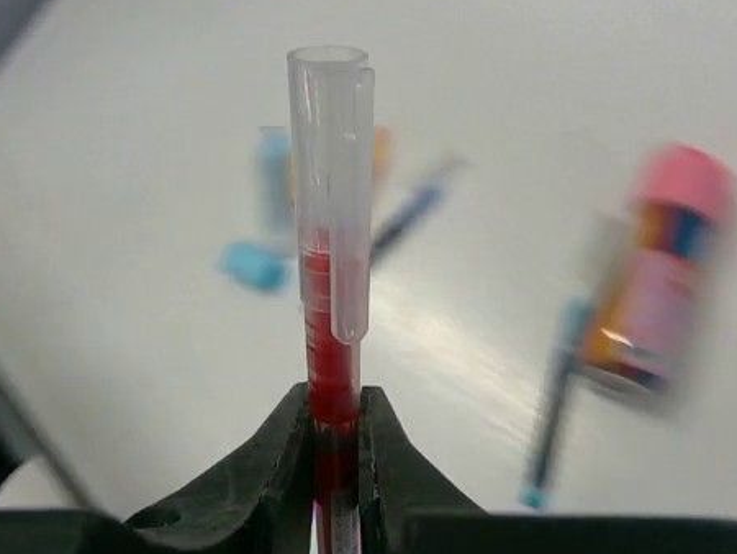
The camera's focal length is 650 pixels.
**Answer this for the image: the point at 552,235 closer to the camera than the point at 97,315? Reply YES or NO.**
YES

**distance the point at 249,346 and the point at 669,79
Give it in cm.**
30.6 cm

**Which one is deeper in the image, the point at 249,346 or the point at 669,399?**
The point at 249,346

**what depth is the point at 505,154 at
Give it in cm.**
40.7 cm

